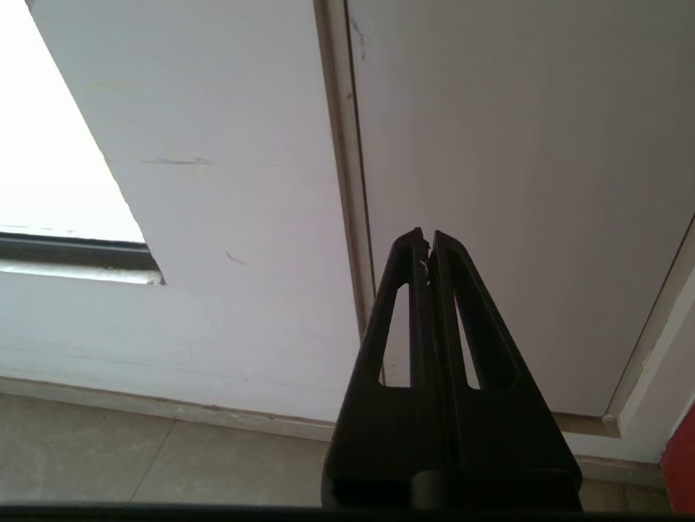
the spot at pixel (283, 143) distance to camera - 71.9 centimeters.
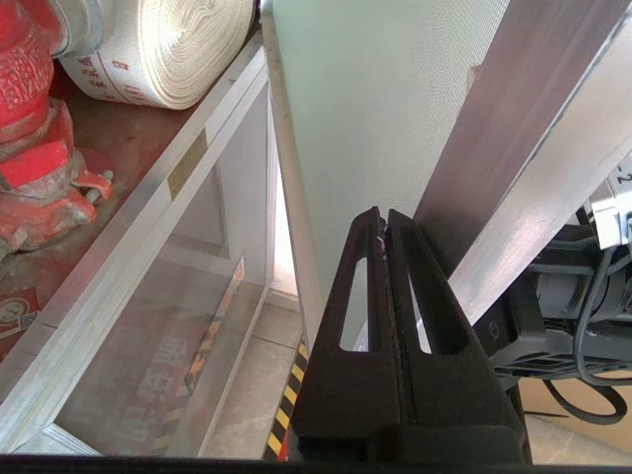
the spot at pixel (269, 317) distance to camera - 139.4 centimeters.
